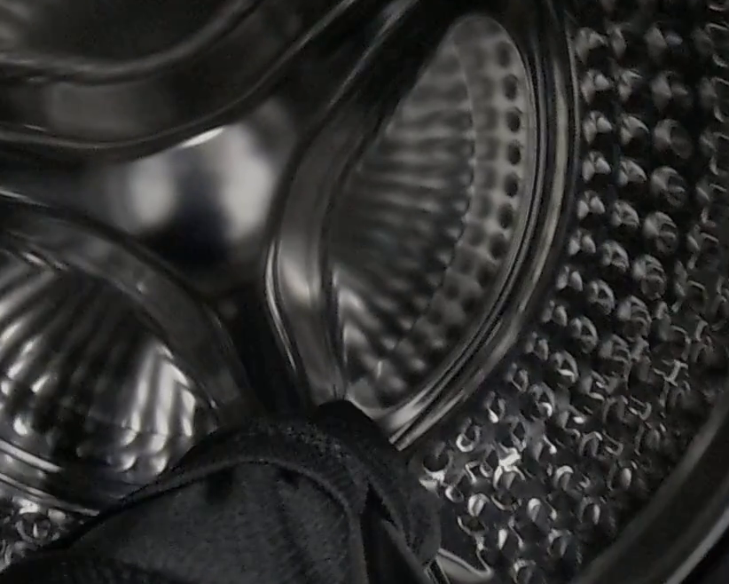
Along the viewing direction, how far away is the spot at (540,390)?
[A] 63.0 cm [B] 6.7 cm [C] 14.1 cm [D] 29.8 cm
D
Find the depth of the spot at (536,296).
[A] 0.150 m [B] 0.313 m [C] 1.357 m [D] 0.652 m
B
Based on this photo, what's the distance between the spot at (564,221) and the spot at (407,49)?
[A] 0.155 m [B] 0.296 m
A
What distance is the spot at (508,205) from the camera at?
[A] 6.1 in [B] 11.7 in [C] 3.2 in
B
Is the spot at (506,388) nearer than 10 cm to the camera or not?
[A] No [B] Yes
A
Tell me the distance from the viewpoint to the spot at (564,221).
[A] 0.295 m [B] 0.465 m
A
